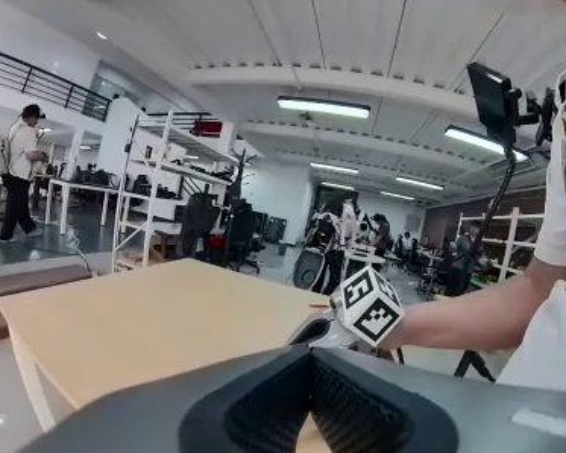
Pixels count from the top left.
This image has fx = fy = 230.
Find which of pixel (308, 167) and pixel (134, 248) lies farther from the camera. pixel (308, 167)
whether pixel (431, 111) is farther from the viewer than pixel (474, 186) no
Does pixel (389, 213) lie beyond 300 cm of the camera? yes
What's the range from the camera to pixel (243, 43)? Roughly 216 cm.
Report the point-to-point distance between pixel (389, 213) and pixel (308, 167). Estimated: 218 cm.
